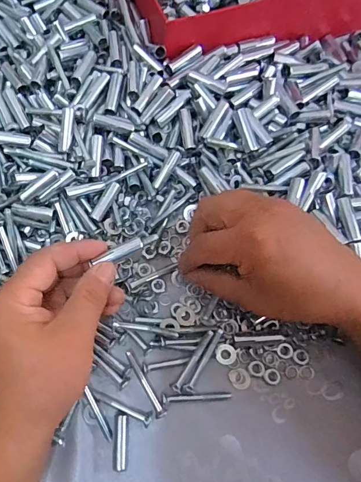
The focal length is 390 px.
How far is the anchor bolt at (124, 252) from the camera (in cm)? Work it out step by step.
Edges: (94, 266), (155, 234)
Physical size ≈ 5.1 cm
Size in the image = √((155 - 94)² + (266 - 234)²) = 69 px
Distance = focal length · physical size / size in the image = 390 · 5.1 / 69 = 28.8 cm
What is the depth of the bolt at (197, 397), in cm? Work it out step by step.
Edges: (163, 399), (232, 396)
Physical size ≈ 5.5 cm
Size in the image = √((232 - 163)² + (399 - 396)²) = 69 px
Distance = focal length · physical size / size in the image = 390 · 5.5 / 69 = 31.1 cm
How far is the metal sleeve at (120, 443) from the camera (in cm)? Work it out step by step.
Edges: (121, 413), (121, 472)
Physical size ≈ 4.5 cm
Size in the image = 472 - 413 = 59 px
Distance = focal length · physical size / size in the image = 390 · 4.5 / 59 = 29.7 cm
